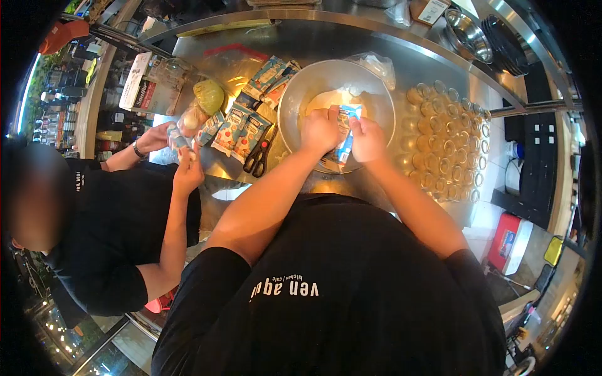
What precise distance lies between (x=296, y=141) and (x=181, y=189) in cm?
34.5

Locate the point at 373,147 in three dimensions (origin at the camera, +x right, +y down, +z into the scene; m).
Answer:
(0.153, -0.090, 0.370)

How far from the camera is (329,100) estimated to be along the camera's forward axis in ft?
1.85

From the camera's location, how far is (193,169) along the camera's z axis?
439 mm

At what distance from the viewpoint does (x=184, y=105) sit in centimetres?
66.9

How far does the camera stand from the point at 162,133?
18.02 inches

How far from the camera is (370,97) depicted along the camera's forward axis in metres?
0.51

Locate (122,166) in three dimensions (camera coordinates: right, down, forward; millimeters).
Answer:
(-629, -86, 465)

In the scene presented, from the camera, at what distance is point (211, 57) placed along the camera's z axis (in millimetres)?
600

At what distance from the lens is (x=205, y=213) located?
691mm

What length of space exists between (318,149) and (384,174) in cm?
14.6

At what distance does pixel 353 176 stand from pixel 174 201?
0.55 metres

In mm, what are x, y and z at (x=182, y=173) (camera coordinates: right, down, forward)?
(-299, -44, 428)

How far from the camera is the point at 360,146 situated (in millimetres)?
381

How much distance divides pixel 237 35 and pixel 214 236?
759 mm

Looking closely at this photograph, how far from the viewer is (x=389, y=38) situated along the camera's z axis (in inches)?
19.58

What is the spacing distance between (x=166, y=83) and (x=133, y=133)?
4.299 feet

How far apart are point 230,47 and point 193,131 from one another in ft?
1.24
